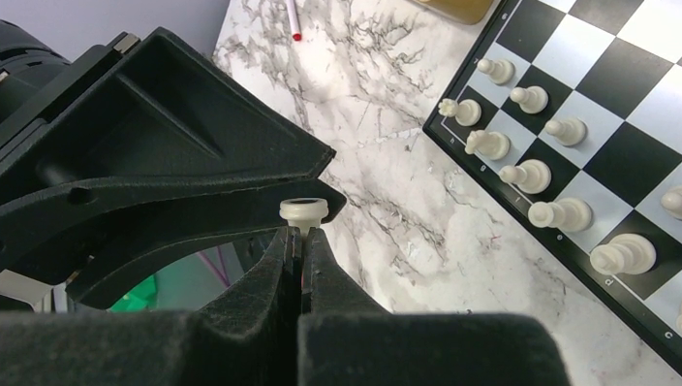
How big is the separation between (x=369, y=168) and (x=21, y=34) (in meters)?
0.271

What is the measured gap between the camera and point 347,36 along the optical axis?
0.419 m

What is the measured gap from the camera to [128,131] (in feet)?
0.489

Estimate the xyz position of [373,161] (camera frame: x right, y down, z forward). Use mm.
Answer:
(29, -29, 384)

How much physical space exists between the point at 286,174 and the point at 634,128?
18.4 cm

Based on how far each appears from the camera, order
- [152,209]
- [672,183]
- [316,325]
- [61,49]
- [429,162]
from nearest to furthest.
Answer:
[316,325], [152,209], [672,183], [429,162], [61,49]

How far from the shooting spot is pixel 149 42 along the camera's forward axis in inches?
5.73

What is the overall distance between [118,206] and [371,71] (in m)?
0.297

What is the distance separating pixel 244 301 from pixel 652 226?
0.691 ft

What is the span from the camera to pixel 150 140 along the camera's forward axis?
14.6 cm

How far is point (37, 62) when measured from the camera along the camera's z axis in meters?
0.176

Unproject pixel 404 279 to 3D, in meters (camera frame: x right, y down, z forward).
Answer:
(0.052, 0.071, 0.352)

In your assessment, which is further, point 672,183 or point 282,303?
point 672,183

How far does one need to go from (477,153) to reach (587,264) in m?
0.093

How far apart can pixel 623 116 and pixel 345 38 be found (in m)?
0.272

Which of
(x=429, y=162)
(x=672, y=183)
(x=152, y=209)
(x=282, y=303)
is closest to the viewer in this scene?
(x=282, y=303)

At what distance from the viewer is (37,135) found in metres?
0.132

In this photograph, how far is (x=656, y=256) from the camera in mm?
207

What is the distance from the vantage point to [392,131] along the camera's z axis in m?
0.366

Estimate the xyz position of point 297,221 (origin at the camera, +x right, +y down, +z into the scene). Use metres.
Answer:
(-0.016, 0.010, 0.151)

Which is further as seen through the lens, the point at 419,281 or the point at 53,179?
the point at 419,281

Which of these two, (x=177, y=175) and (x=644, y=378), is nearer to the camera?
(x=177, y=175)

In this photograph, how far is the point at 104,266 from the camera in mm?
173
